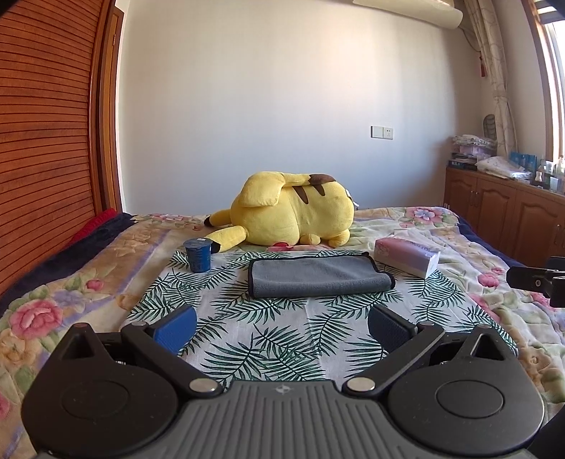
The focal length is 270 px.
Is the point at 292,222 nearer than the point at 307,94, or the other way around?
the point at 292,222

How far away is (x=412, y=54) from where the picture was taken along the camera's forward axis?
1.484 m

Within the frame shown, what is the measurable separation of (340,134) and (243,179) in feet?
2.357

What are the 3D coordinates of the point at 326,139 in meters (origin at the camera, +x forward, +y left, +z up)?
(1.685, -0.290, 0.598)

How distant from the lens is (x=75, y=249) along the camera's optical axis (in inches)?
22.57

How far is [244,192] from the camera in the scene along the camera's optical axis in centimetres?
73.7

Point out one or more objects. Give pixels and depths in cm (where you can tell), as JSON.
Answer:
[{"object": "small blue cup", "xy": [198, 255], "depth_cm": 56.0}, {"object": "pink tissue pack", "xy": [407, 257], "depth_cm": 56.4}, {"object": "grey towel", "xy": [317, 276], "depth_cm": 53.5}, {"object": "wooden wardrobe", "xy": [42, 140]}, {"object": "yellow plush toy", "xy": [292, 214], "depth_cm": 77.7}]

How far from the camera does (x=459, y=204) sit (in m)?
1.595

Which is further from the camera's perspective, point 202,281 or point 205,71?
point 205,71

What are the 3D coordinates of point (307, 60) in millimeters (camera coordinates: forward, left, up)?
(1519, -161, 1131)

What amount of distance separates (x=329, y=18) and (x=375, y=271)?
1800mm

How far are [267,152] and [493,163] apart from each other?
1.497 meters

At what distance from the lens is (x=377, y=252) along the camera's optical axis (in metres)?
0.629

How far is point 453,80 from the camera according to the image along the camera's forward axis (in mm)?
1524

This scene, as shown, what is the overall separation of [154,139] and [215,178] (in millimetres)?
540

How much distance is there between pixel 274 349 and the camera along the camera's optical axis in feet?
1.137

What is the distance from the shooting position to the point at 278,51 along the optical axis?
1.496 m

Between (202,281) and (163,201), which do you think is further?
(163,201)
